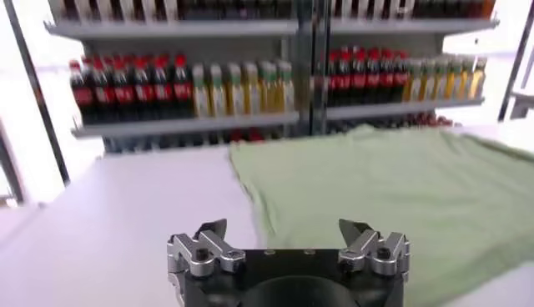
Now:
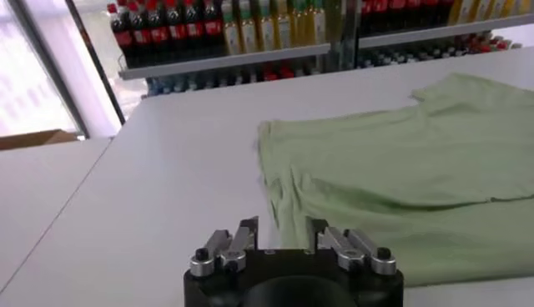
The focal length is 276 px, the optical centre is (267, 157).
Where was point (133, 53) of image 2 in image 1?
[92, 111]
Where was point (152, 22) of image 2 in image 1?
[117, 81]
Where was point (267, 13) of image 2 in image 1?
[238, 81]
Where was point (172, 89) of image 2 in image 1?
[132, 151]
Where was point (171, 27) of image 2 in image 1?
[138, 88]
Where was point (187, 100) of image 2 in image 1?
[149, 159]
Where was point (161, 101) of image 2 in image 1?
[119, 160]
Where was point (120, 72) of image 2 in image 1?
[73, 130]
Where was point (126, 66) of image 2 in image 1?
[81, 123]
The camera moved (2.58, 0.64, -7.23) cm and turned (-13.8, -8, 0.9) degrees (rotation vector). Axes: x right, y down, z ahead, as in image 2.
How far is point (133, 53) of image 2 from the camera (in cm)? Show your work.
In image 1: (92, 111)
Lens distortion: small
Corrected for the turn = (92, 111) rotated by (13.8, 8, -0.9) degrees = (131, 47)
Parallax in y = 47 - 53 = -6 px, too small to triangulate
Depth ~ 111.8 cm
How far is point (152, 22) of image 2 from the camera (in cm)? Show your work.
In image 1: (117, 81)
Lens distortion: small
Corrected for the turn = (117, 81) rotated by (13.8, 8, -0.9) degrees = (150, 13)
Parallax in y = 13 - 22 = -9 px, too small to triangulate
Depth ~ 105.2 cm
